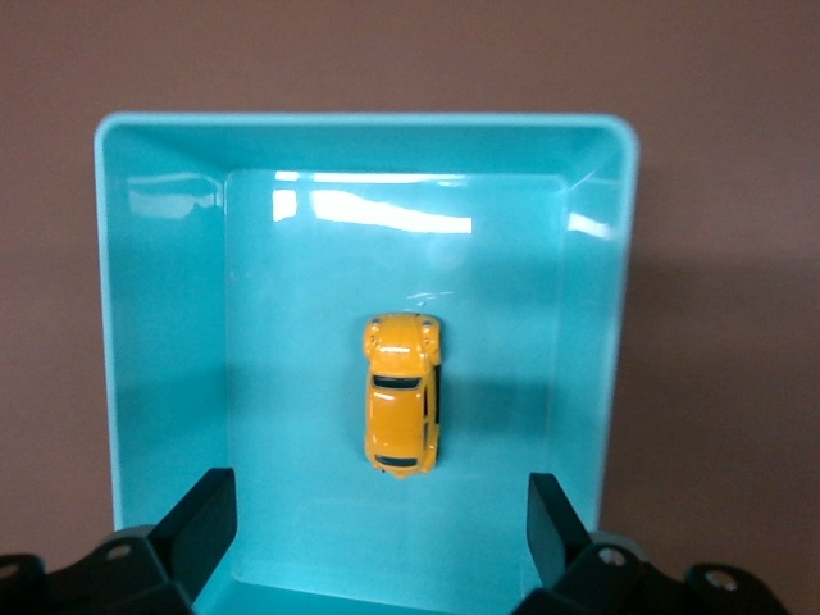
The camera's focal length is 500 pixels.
Where do I need to move, side to side and up and down, to be pointing at the yellow beetle car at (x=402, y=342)? Reply in plain English.
=> Move 0.1 inches right and 1.3 inches up.
If we only count the gripper's forward direction, how far is the yellow beetle car from the fingertips? Reply in plain English.
=> Looks like 5.4 inches.
